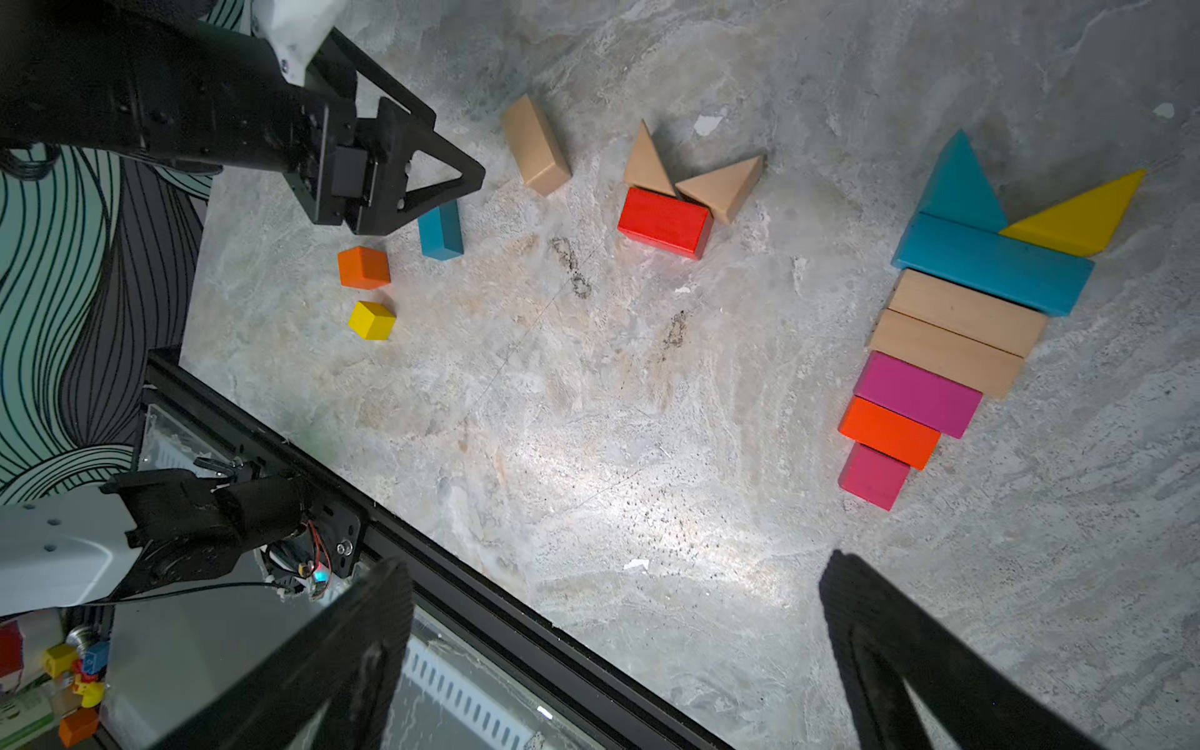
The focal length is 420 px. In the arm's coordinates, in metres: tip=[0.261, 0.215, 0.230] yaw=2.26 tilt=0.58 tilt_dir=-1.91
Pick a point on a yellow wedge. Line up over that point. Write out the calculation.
Yellow wedge: pixel (1077, 217)
Going straight down, the gripper lands at: (711, 454)
Error right in the picture ~ 0.193 m
Error up in the picture ~ 0.132 m
Picture right, in the arm's axes = (cos(yaw), sin(yaw)) = (cos(2.26), sin(2.26)) = (-0.636, 0.772)
Picture up, in the arm's axes = (-sin(yaw), cos(yaw)) = (-0.772, -0.636)
Move = error right * picture right + error up * picture up = 0.193 * (-0.636, 0.772) + 0.132 * (-0.772, -0.636) = (-0.225, 0.065) m
Target = tip + move = (0.261, 0.215) + (-0.225, 0.065) = (0.036, 0.280) m
Distance to move = sqrt((-0.225)**2 + 0.065**2) = 0.234 m
Lined up already (within 0.02 m)? 0.234 >= 0.02, so no
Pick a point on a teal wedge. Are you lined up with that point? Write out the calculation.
Teal wedge: pixel (961, 182)
Going straight down, the gripper lands at: (711, 454)
Error right in the picture ~ 0.141 m
Error up in the picture ~ 0.156 m
Picture right, in the arm's axes = (cos(yaw), sin(yaw)) = (cos(2.26), sin(2.26)) = (-0.636, 0.772)
Picture up, in the arm's axes = (-sin(yaw), cos(yaw)) = (-0.772, -0.636)
Move = error right * picture right + error up * picture up = 0.141 * (-0.636, 0.772) + 0.156 * (-0.772, -0.636) = (-0.210, 0.010) m
Target = tip + move = (0.261, 0.215) + (-0.210, 0.010) = (0.051, 0.225) m
Distance to move = sqrt((-0.210)**2 + 0.010**2) = 0.210 m
Lined up (within 0.02 m)? 0.210 >= 0.02, so no
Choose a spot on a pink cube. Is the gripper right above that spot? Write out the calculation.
Pink cube: pixel (874, 474)
Going straight down, the gripper lands at: (711, 454)
Error right in the picture ~ 0.101 m
Error up in the picture ~ -0.004 m
Picture right, in the arm's axes = (cos(yaw), sin(yaw)) = (cos(2.26), sin(2.26)) = (-0.636, 0.772)
Picture up, in the arm's axes = (-sin(yaw), cos(yaw)) = (-0.772, -0.636)
Move = error right * picture right + error up * picture up = 0.101 * (-0.636, 0.772) + (-0.004) * (-0.772, -0.636) = (-0.061, 0.081) m
Target = tip + move = (0.261, 0.215) + (-0.061, 0.081) = (0.200, 0.296) m
Distance to move = sqrt((-0.061)**2 + 0.081**2) = 0.101 m
Lined up (within 0.02 m)? 0.101 >= 0.02, so no
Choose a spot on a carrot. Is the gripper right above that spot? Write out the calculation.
Carrot: pixel (955, 325)
Going straight down, the gripper lands at: (711, 454)
Error right in the picture ~ 0.143 m
Error up in the picture ~ 0.081 m
Picture right, in the arm's axes = (cos(yaw), sin(yaw)) = (cos(2.26), sin(2.26)) = (-0.636, 0.772)
Picture up, in the arm's axes = (-sin(yaw), cos(yaw)) = (-0.772, -0.636)
Move = error right * picture right + error up * picture up = 0.143 * (-0.636, 0.772) + 0.081 * (-0.772, -0.636) = (-0.153, 0.059) m
Target = tip + move = (0.261, 0.215) + (-0.153, 0.059) = (0.108, 0.274) m
Distance to move = sqrt((-0.153)**2 + 0.059**2) = 0.164 m
Lined up (within 0.02 m)? 0.164 >= 0.02, so no
